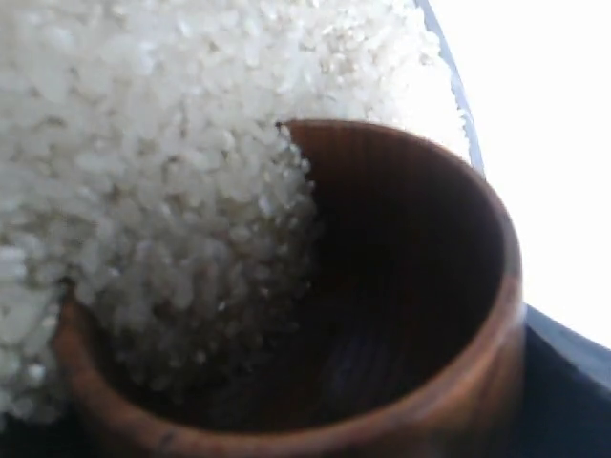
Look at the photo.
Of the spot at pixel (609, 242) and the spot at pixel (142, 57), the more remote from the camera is the spot at pixel (609, 242).
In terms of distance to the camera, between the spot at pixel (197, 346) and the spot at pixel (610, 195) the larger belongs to the spot at pixel (610, 195).
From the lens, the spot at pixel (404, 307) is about 123 millimeters away.
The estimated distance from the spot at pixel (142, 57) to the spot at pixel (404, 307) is 85 millimeters.
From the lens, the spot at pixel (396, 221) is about 118 millimeters away.
